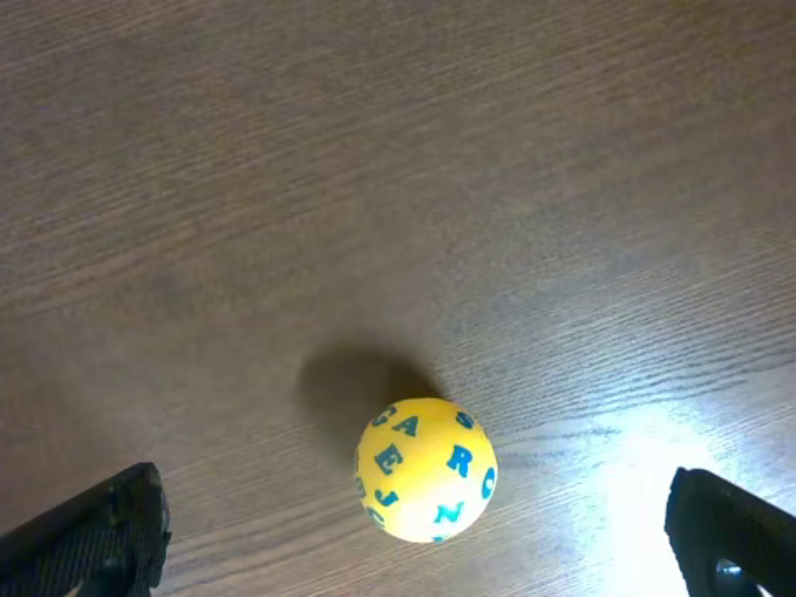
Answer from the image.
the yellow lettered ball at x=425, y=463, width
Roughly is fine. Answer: 0.06 meters.
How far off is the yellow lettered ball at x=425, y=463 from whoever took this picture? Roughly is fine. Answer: 0.23 meters.
